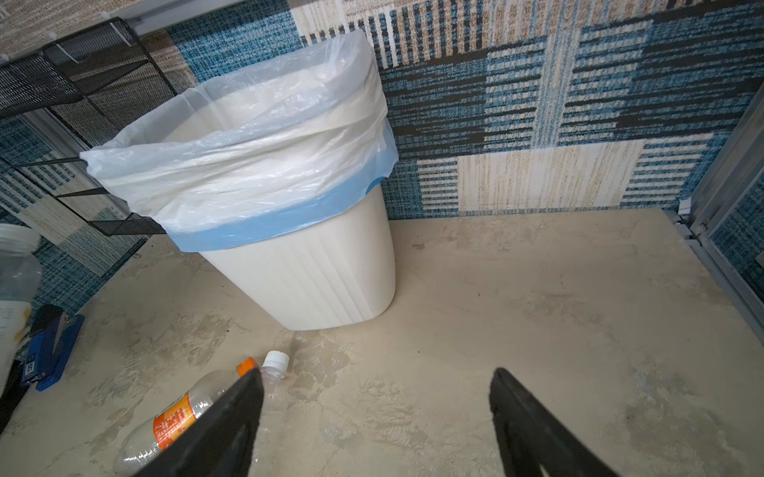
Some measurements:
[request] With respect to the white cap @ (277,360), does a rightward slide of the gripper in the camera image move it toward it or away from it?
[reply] away from it
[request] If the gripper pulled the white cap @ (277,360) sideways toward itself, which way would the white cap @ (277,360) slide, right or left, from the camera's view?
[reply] right
